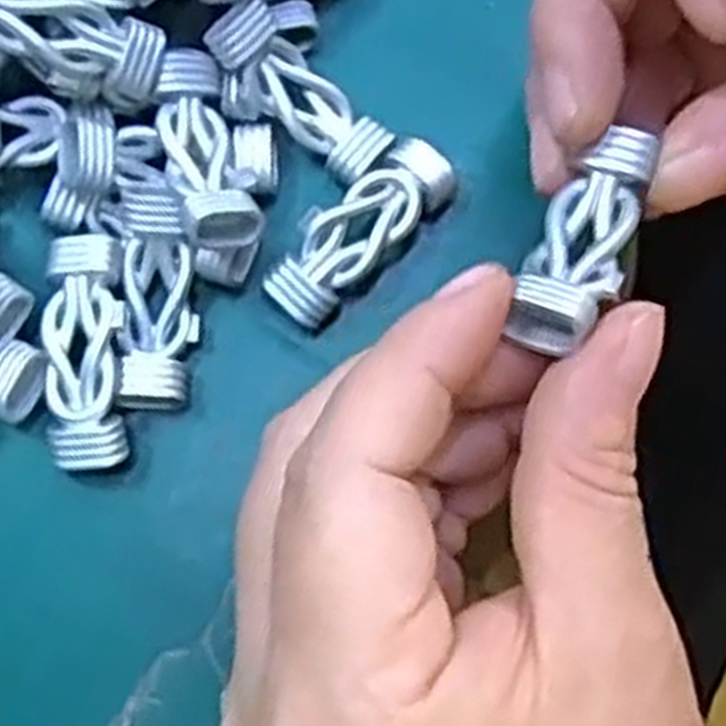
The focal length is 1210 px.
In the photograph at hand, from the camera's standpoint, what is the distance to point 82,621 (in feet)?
0.797

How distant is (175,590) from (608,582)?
9.5 cm

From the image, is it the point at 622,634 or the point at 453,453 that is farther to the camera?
the point at 453,453

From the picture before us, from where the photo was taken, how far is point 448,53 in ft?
0.873

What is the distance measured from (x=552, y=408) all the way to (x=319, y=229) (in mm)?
77

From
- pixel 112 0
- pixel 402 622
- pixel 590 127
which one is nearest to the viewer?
pixel 402 622

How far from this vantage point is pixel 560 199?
0.213 metres

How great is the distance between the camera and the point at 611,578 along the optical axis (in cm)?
18.5

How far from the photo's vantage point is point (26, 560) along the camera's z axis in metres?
0.244

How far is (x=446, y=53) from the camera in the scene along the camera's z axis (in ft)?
0.873

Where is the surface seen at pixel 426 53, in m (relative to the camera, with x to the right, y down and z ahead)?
(0.014, -0.069, 0.265)

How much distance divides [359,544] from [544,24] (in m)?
0.096

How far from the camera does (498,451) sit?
0.692 ft

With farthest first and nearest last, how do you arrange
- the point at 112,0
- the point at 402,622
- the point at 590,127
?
the point at 112,0
the point at 590,127
the point at 402,622

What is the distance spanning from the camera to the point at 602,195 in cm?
21.0

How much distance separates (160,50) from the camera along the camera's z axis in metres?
0.242

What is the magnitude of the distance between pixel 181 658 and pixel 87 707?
20 millimetres

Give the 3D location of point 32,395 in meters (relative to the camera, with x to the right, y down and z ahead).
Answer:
(-0.066, 0.006, 0.245)

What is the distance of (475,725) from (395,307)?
105mm

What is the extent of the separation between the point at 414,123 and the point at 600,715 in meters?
0.135

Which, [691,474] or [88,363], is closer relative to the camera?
[88,363]

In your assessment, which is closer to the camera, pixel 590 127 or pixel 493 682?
pixel 493 682

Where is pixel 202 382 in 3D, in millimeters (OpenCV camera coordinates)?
(-33, 4, 251)
